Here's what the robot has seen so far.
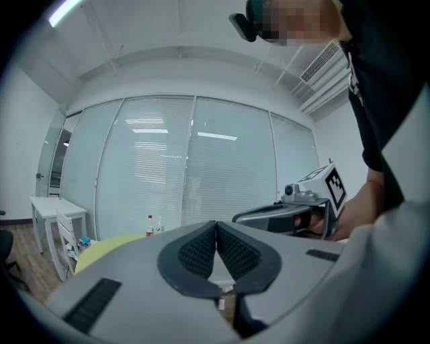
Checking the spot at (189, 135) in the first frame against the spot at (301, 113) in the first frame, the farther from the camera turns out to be the spot at (301, 113) in the first frame.
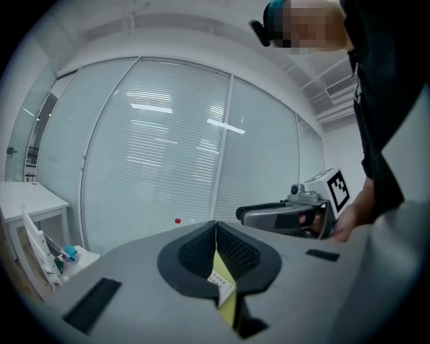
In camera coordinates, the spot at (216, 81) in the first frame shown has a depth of 127 cm.
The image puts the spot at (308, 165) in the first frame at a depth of 129 cm.
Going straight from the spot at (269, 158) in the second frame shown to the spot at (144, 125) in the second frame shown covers 116 cm.
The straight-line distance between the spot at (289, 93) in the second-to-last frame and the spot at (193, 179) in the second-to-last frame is 257 cm.
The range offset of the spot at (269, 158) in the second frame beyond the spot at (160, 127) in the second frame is 26 cm.
